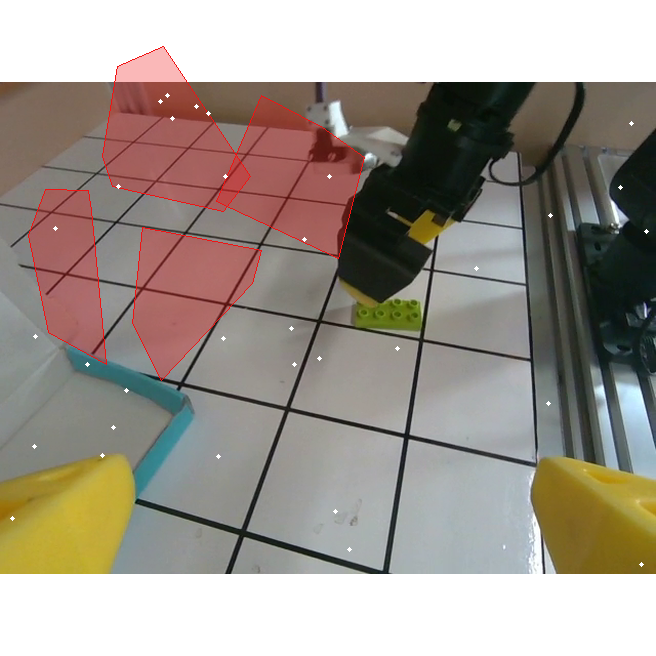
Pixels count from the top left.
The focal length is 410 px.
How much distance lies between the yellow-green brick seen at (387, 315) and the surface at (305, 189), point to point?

256 mm

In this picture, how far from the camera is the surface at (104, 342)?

393 mm

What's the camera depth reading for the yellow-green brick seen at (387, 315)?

392 mm

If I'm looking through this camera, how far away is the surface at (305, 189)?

554 mm

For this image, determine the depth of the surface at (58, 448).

325 mm

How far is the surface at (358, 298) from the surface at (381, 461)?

126 mm

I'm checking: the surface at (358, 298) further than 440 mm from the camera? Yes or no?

no

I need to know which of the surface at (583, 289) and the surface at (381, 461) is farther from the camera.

the surface at (583, 289)

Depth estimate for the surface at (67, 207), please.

544 mm

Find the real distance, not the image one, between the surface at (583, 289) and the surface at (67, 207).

643 mm

